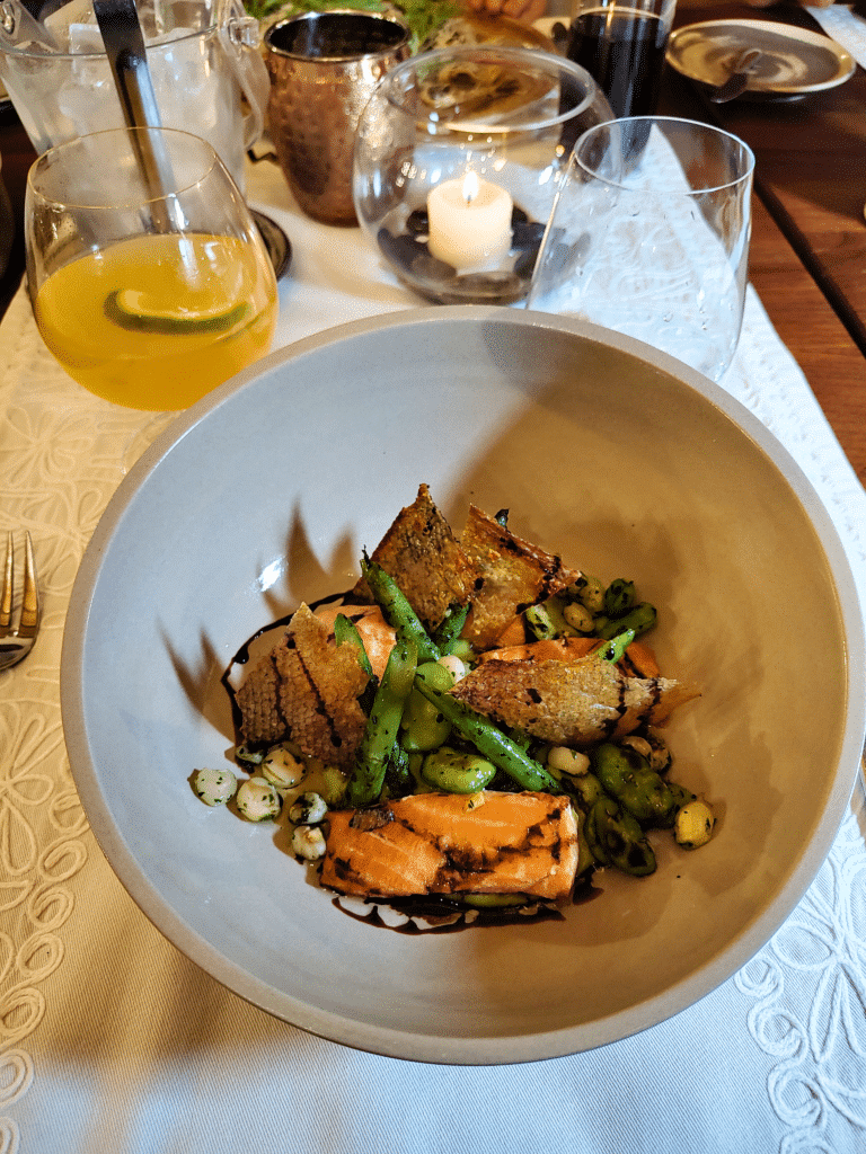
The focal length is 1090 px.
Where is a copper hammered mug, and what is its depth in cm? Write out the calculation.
Position in the image: (327, 99)
Edges: (308, 214), (341, 11)
Span in the image = sqrt((341 - 308)^2 + (214 - 11)^2) = 206 px
Real span ≈ 9.9 cm
Depth = focal length * real span / span in the image = 1090 * 9.9 / 206 = 52.4 cm
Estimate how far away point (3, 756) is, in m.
0.383
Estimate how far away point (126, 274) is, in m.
0.429
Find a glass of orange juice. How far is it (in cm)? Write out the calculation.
Position in the image: (147, 267)
Edges: (87, 135), (202, 393)
Span in the image = sqrt((202 - 87)^2 + (393 - 135)^2) = 282 px
Real span ≈ 11.1 cm
Depth = focal length * real span / span in the image = 1090 * 11.1 / 282 = 42.9 cm
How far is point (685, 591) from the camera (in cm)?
39.8
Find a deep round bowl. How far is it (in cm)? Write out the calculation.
Position in the image: (462, 149)
Edges: (409, 285), (527, 50)
Span in the image = sqrt((527 - 409)^2 + (285 - 50)^2) = 263 px
Real span ≈ 12.2 cm
Depth = focal length * real span / span in the image = 1090 * 12.2 / 263 = 50.6 cm
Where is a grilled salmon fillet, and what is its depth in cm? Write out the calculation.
Position in the image: (454, 846)
Edges: (326, 851), (575, 842)
Span in the image = sqrt((575 - 326)^2 + (851 - 842)^2) = 249 px
Real span ≈ 7.8 cm
Depth = focal length * real span / span in the image = 1090 * 7.8 / 249 = 34.1 cm
